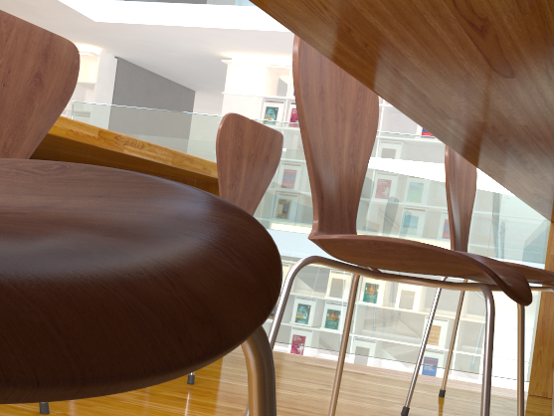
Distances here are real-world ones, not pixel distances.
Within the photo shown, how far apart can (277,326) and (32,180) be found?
0.81 meters

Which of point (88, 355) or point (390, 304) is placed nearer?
point (88, 355)

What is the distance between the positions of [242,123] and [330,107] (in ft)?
3.07

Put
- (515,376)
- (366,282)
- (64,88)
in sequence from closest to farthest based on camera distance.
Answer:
(64,88) < (515,376) < (366,282)

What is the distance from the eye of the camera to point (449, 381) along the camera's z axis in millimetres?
2821

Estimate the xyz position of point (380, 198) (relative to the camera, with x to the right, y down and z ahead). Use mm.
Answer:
(352, -33, 2991)

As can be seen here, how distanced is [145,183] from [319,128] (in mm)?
912

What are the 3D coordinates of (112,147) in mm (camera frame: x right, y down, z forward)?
(-419, -153, 2341)

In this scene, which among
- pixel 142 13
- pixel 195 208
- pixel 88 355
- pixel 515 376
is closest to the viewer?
pixel 88 355

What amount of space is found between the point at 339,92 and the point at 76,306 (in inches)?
49.0

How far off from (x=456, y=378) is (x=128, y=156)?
22.8ft

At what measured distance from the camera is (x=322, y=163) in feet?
4.40

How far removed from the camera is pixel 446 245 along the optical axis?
290cm

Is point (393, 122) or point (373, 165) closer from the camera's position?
point (373, 165)

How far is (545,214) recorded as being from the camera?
245cm

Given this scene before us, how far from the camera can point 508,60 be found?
75 cm

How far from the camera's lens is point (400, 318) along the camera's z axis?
2933mm

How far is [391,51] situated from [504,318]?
220cm

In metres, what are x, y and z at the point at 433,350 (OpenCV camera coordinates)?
(0.52, 0.48, 2.89)

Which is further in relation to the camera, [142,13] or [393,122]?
[393,122]

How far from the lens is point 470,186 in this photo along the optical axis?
95.6 inches

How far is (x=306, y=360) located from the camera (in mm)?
2931

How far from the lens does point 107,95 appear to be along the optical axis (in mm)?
10780
